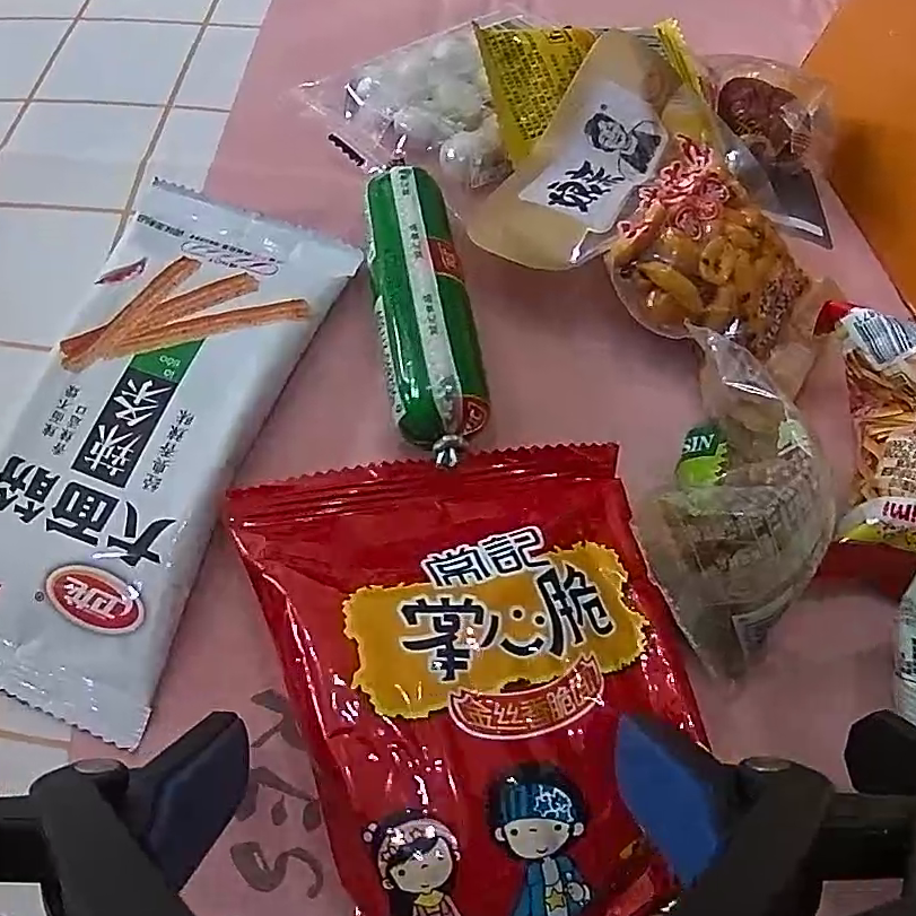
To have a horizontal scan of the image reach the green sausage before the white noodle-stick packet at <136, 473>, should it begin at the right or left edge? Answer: Right
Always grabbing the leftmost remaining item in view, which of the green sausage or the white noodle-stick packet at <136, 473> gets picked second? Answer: The green sausage
